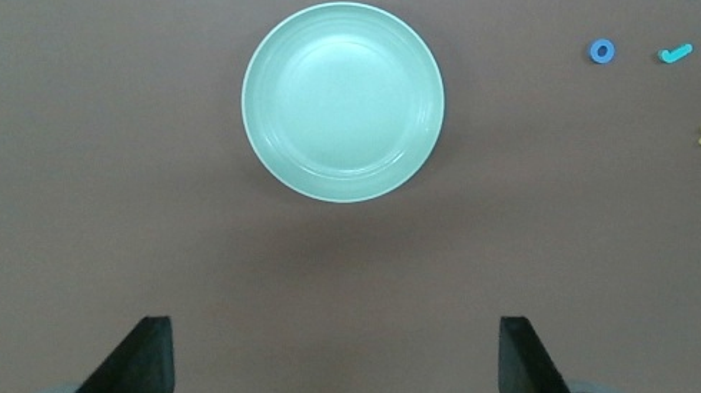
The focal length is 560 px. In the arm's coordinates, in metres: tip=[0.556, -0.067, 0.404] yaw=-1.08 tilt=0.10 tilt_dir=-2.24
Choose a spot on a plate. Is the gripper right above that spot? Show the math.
Plate: at (344, 87)
Where the gripper would land: (346, 110)
Error right in the image ≈ -0.003 m
Error up in the image ≈ 0.023 m
Image right, in the arm's axes = (cos(yaw), sin(yaw)) = (cos(-1.08), sin(-1.08)) = (0.471, -0.882)
Image up, in the arm's axes = (-sin(yaw), cos(yaw)) = (0.882, 0.471)
Move = error right · image right + error up · image up = -0.003 · (0.471, -0.882) + 0.023 · (0.882, 0.471) = (0.019, 0.013) m
Goal = tip + move = (0.556, -0.067) + (0.019, 0.013) = (0.575, -0.054) m
Distance to move = √(0.019² + 0.013²) = 0.023 m
Lined up (within 0.02 m)? 0.023 ≥ 0.02, so no
